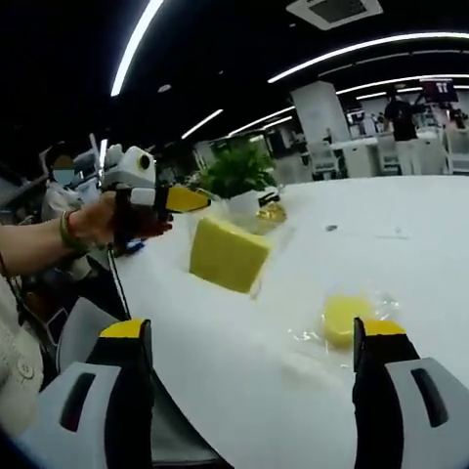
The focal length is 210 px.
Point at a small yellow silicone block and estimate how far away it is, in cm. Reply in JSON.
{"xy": [229, 256], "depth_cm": 20.6}
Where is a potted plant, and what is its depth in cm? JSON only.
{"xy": [240, 171], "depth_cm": 84.6}
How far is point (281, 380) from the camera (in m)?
0.24
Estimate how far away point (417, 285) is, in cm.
28.0
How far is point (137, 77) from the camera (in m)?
2.21
